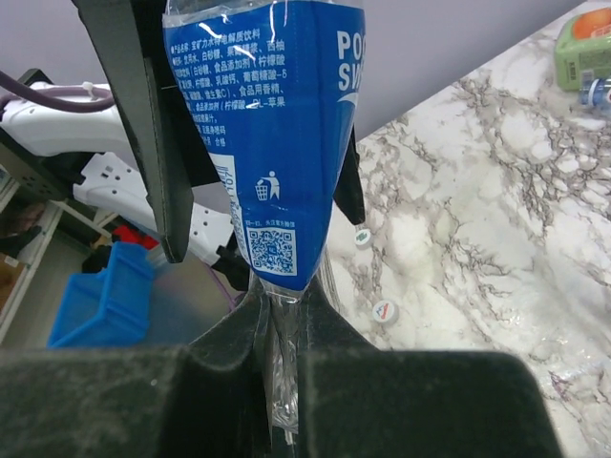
camera to the spot at (242, 311) distance pls
Give it in millimetres. Answer in JSON.
Answer: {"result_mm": 102}
i need the depth for the spot at (186, 153)
Give it in millimetres. Answer in JSON.
Answer: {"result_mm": 140}
I'm wondering how far the spot at (186, 153) is from the spot at (143, 322). Give it in millimetres. Answer in JSON.
Answer: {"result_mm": 713}
Check if the spot at (303, 271) is closer to camera than the spot at (78, 252). Answer in JSON.
Answer: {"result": true}
Which is the far one, the spot at (491, 111) or the spot at (449, 318)? Answer in JSON.
Answer: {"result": "spot at (491, 111)"}
Next, the distance between the spot at (449, 318) and the spot at (303, 271). Give it in millimetres. Answer in JSON.
Answer: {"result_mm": 389}
Quick check: how far is the spot at (242, 311) from the spot at (78, 252) in millimetres? Answer in JSON.
Answer: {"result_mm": 3086}
what is distance of the spot at (143, 322) to the camera
Give it in millimetres. Answer in JSON.
Answer: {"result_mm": 756}
